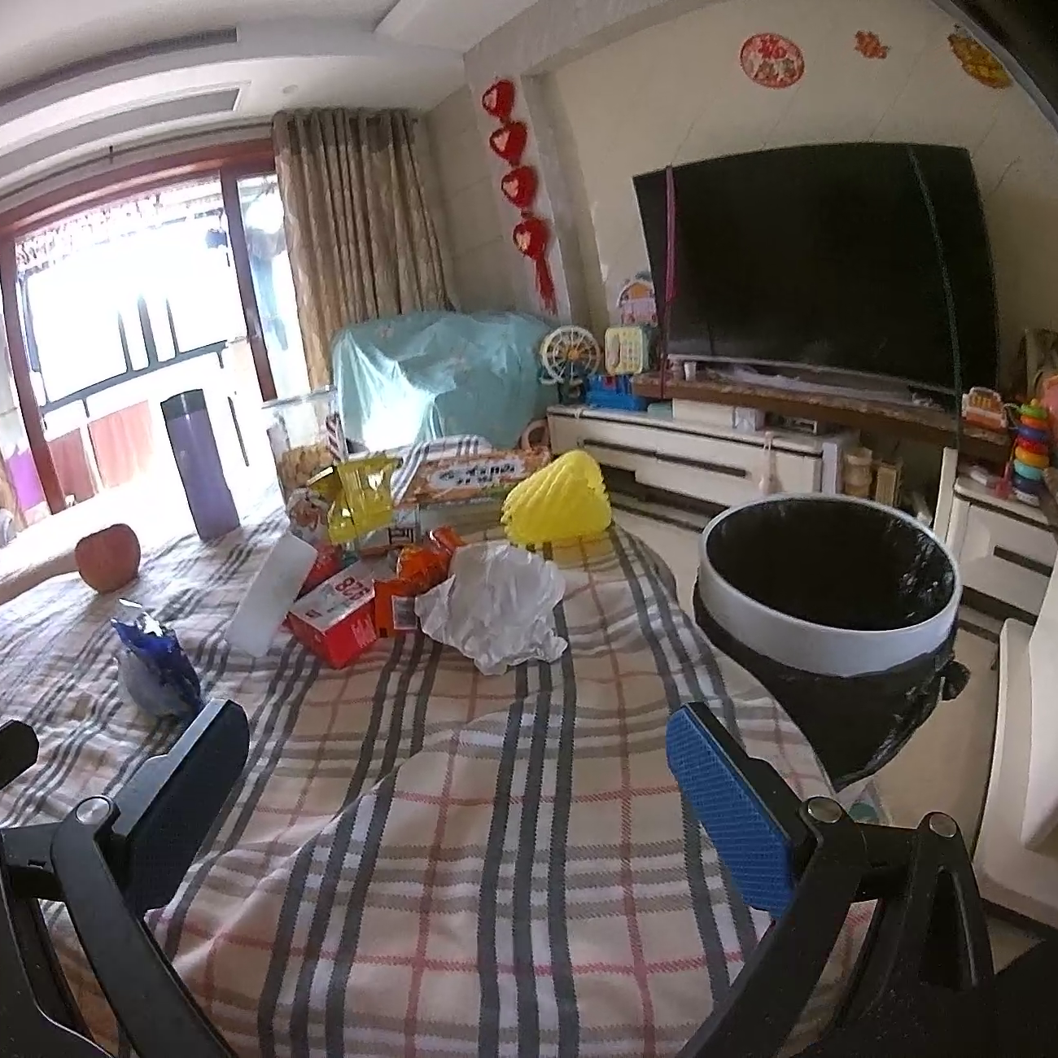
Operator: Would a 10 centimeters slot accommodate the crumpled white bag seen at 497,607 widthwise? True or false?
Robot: true
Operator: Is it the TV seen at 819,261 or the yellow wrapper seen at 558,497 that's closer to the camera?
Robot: Comparing how far the TV seen at 819,261 and the yellow wrapper seen at 558,497 are from the camera, the nearer is the yellow wrapper.
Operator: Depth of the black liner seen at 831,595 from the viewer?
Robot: The depth of the black liner seen at 831,595 is 33.7 centimeters.
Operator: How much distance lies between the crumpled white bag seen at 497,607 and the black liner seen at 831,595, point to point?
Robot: Going straight from the crumpled white bag seen at 497,607 to the black liner seen at 831,595 covers 30.7 centimeters.
